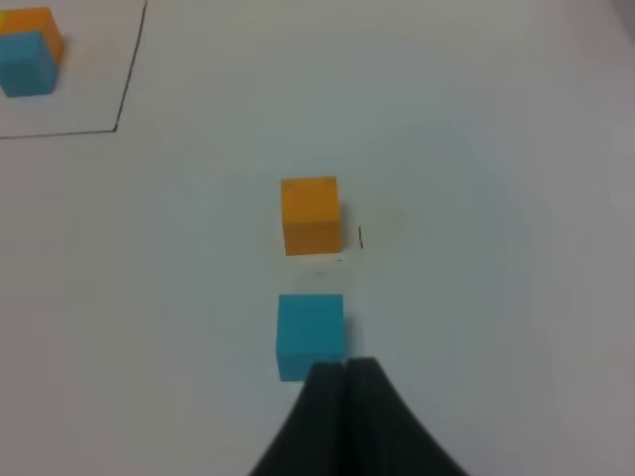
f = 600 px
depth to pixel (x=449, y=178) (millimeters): 471
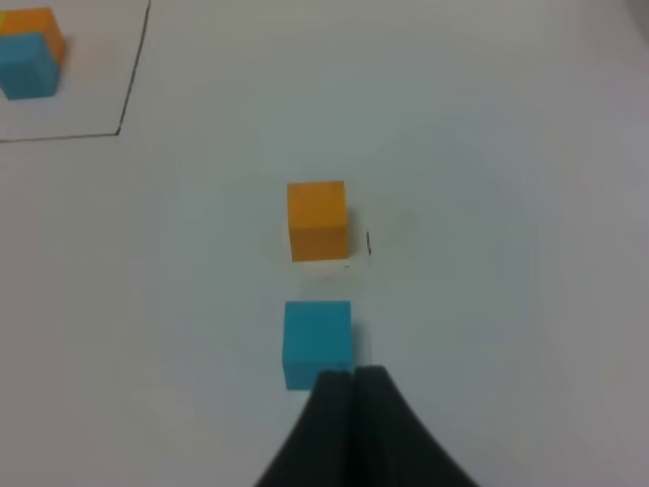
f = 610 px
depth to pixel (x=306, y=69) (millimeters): 558
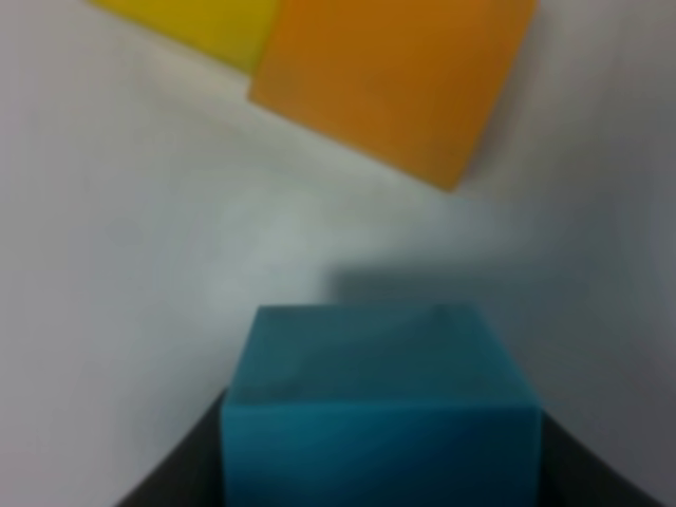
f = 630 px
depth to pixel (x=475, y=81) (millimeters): 127
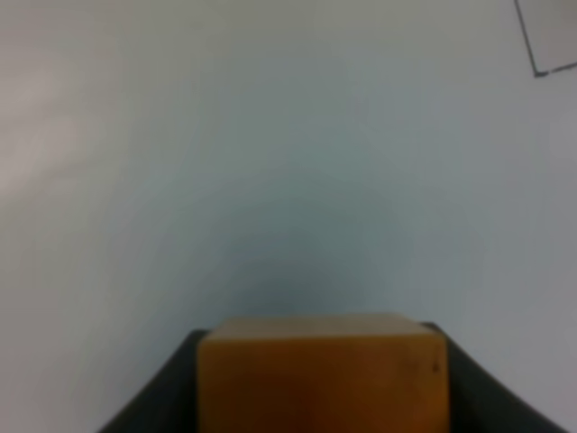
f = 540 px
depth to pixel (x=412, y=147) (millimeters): 293
